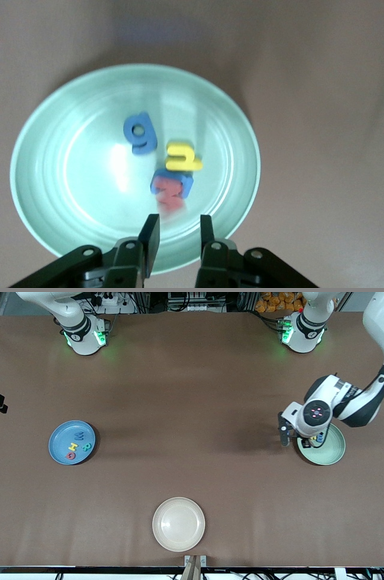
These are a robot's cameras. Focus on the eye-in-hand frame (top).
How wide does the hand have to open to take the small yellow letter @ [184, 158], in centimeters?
2.8 cm.

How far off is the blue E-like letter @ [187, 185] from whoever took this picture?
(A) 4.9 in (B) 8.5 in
B

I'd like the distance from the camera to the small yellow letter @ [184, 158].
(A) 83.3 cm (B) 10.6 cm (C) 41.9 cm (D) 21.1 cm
D

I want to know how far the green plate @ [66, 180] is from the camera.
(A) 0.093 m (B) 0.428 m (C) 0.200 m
C

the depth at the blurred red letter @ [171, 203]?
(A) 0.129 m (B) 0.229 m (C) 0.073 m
B

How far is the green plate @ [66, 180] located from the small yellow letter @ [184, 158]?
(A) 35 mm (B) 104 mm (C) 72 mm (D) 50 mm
B

